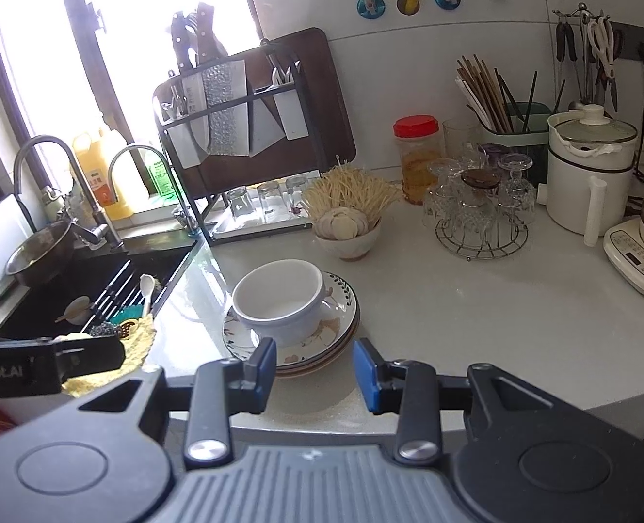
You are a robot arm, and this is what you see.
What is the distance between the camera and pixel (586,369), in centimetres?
33.7 centimetres
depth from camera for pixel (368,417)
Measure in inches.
14.9 inches
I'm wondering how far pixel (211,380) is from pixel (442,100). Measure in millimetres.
762 millimetres
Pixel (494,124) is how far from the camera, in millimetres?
597 millimetres
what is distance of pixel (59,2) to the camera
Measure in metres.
0.688 metres
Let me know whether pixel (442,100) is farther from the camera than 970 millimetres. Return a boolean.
false
